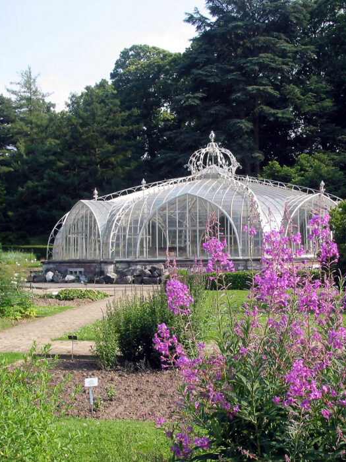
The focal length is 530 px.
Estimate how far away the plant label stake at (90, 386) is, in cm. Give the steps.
Opposite edges: (92, 377), (92, 413)
True span ≈ 34.6 cm
Span in pixels = 413 - 377 = 36 px
Depth = focal length * true span / span in pixels = 530 * 34.6 / 36 = 509.4 cm
